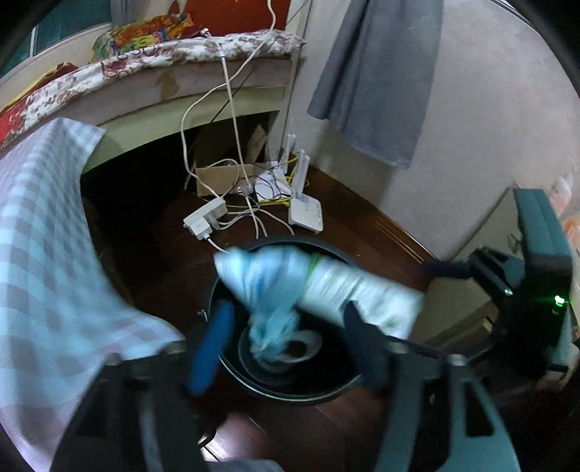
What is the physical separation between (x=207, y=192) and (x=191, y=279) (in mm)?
311

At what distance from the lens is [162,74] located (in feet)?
1.091

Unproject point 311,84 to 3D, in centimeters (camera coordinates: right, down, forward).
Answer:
(9.9, -56.6, 61.2)

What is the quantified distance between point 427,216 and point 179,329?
29.77 inches

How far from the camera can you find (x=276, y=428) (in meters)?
0.346

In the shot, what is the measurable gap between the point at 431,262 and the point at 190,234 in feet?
1.963

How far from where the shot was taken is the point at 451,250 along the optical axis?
566 mm

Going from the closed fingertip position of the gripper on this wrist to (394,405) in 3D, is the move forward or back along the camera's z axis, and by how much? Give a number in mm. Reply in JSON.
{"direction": "back", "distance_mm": 84}

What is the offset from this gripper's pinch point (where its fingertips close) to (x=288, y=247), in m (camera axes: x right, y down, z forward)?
(0.008, -0.037, 0.211)

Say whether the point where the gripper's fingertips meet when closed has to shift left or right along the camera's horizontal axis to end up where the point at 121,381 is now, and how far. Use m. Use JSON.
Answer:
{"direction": "left", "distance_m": 0.056}

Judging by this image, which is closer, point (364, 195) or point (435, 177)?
point (435, 177)

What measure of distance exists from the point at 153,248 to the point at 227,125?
54.2cm

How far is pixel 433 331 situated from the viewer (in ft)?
1.234

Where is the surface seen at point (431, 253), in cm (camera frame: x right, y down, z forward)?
(49.9, 1.7, 62.7)

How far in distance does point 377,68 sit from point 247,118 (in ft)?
1.901

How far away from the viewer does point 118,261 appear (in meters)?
0.509

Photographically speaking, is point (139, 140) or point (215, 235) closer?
point (139, 140)

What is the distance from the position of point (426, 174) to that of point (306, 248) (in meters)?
0.469

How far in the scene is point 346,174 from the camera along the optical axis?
73.4 cm

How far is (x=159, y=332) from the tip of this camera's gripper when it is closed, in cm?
8.4

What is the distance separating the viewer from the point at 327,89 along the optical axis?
435 millimetres

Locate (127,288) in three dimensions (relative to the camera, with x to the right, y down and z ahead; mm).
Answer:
(-342, 88, 397)

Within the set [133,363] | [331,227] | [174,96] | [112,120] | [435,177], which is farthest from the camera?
[331,227]

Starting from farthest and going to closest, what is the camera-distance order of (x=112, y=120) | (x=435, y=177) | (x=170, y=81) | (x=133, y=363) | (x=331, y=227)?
(x=331, y=227) > (x=435, y=177) > (x=170, y=81) > (x=112, y=120) > (x=133, y=363)

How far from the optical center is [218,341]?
101mm

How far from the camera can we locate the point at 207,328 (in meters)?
0.096
